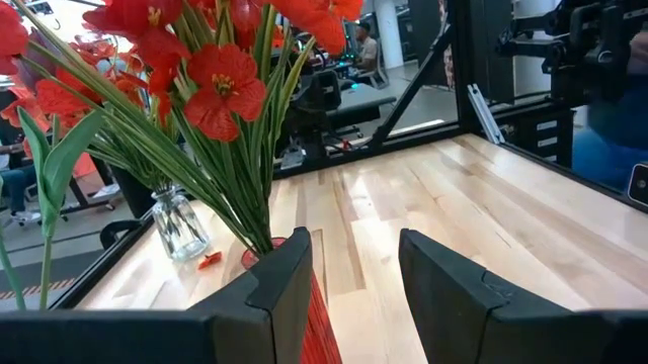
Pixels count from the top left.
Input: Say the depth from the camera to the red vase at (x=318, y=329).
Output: approximately 22.6 cm
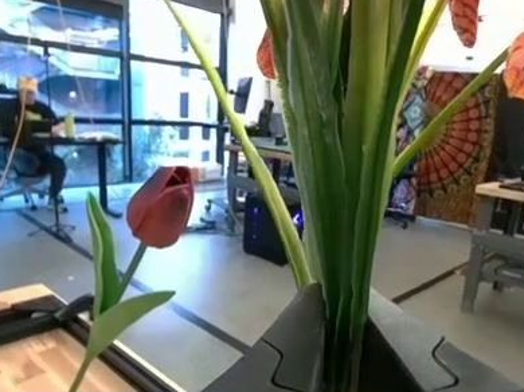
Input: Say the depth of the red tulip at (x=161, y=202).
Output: approximately 22.6 cm
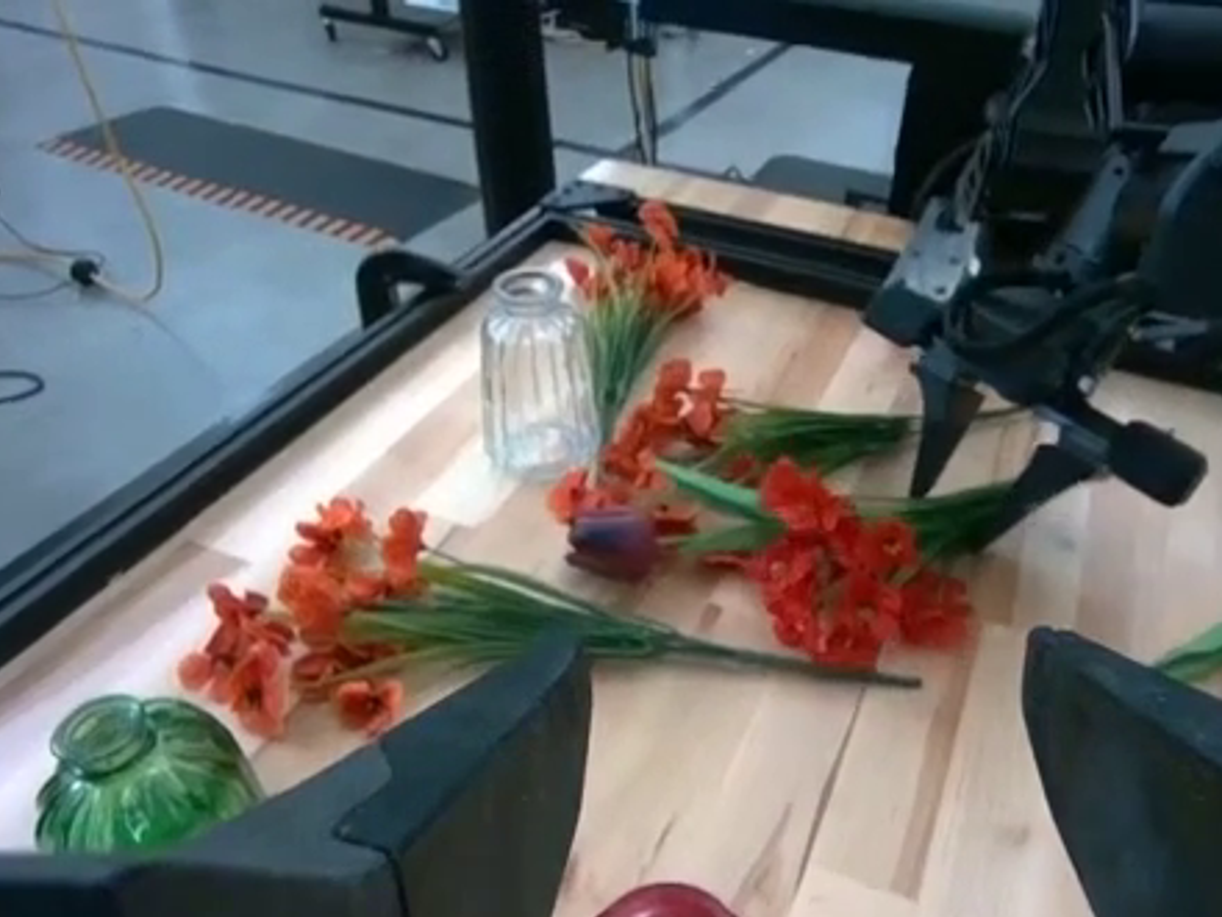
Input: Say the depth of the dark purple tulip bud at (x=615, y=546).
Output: approximately 44.2 cm
